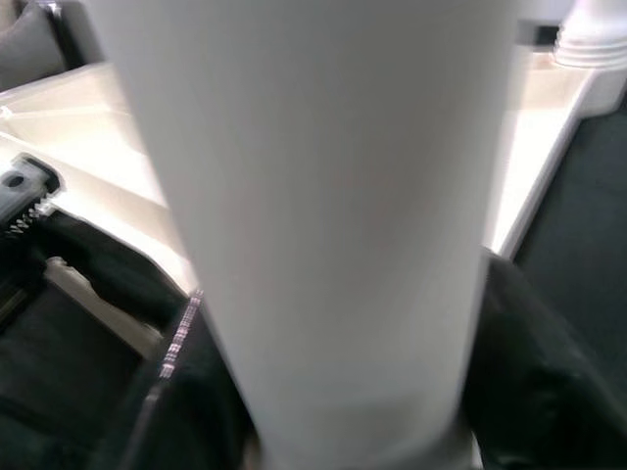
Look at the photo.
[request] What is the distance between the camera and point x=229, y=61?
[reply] 4.2 centimeters
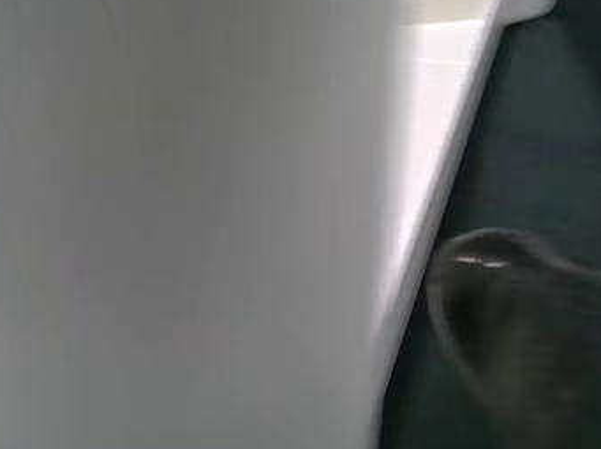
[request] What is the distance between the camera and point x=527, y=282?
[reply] 8.4 centimeters
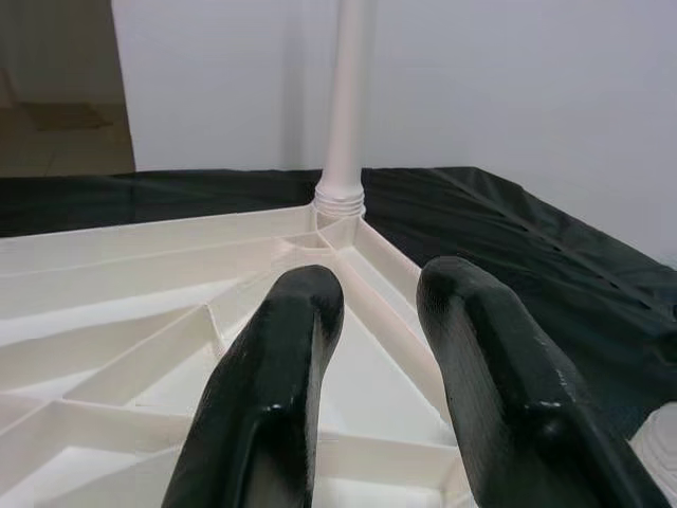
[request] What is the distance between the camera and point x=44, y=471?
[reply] 17.7 centimeters
